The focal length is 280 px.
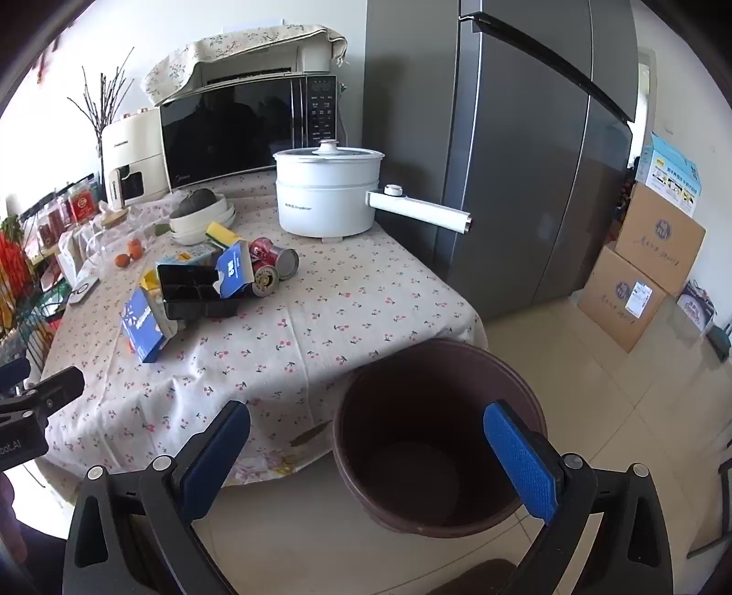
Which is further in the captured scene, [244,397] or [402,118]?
[402,118]

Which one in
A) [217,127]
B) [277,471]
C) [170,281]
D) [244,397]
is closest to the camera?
[244,397]

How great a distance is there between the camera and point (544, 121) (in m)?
0.42

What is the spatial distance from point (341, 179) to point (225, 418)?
1.595 feet

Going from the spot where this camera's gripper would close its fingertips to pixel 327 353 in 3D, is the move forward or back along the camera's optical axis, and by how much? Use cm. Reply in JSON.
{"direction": "forward", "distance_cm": 18.8}

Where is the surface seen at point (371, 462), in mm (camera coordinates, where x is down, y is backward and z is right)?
(272, -500, 7)

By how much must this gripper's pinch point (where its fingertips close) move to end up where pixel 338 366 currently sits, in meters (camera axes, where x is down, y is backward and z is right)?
(0.013, -0.182, -0.034)

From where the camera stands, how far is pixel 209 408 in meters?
0.26

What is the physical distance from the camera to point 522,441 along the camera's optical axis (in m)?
0.07

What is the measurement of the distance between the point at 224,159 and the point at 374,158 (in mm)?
388

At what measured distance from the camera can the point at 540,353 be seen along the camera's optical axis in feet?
2.46

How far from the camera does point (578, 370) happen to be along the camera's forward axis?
69.8cm

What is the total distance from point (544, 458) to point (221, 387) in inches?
11.54

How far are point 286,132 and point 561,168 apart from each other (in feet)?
2.34

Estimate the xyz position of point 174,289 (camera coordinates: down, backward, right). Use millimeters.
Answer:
(-44, -309, -258)

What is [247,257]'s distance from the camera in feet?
1.18

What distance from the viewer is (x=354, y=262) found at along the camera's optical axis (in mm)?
492

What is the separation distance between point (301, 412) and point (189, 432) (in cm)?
15.0

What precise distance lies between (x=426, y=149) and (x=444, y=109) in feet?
0.39

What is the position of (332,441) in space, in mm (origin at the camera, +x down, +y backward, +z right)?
(124, -272, -37)

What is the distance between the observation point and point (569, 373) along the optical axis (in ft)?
2.27

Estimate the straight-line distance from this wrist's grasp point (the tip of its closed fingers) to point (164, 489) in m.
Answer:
0.10

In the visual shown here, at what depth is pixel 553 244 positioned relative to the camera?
707 millimetres

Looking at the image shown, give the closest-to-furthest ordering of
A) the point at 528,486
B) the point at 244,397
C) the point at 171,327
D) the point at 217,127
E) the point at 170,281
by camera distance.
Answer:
the point at 528,486 → the point at 244,397 → the point at 171,327 → the point at 170,281 → the point at 217,127

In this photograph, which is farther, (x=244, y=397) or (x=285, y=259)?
(x=285, y=259)

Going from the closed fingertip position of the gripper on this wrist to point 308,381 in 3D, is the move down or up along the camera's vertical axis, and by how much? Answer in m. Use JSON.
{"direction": "down", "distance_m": 0.029}

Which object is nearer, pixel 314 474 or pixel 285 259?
pixel 285 259
